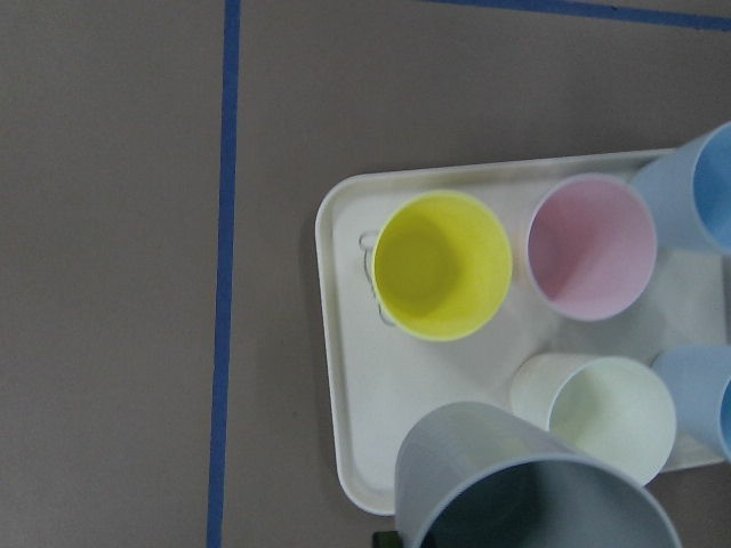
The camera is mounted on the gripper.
Operator: Please determine how far apart point (78, 497) and point (103, 283) are. (in centimetres) Round it. Answer in a sentence.
Robot: Point (78, 497) and point (103, 283) are 14 centimetres apart.
Operator: What is the distance between the camera and point (173, 380)? (in centimetres) Round it. Answer in a sentence.
Robot: From where the picture was taken, point (173, 380) is about 35 centimetres away.
Operator: In three-dimensional space, how far apart are point (688, 314) and point (597, 39)? (in centimetres) Round it. Answer in a sentence.
Robot: The 3D distance between point (688, 314) and point (597, 39) comes to 21 centimetres.
Operator: If I'm looking through this camera, how far away is point (597, 39)? (in centimetres) Round it. Answer in a sentence.
Robot: The depth at point (597, 39) is 38 centimetres.
Operator: Tell me the distance between point (173, 380) and point (146, 343). (in centimetres) Round it. Answer in a sentence.
Robot: The segment joining point (173, 380) and point (146, 343) has a length of 3 centimetres.
Operator: I need to know if point (146, 343) is closer than 60 centimetres to the camera. Reply YES or NO.
Robot: YES
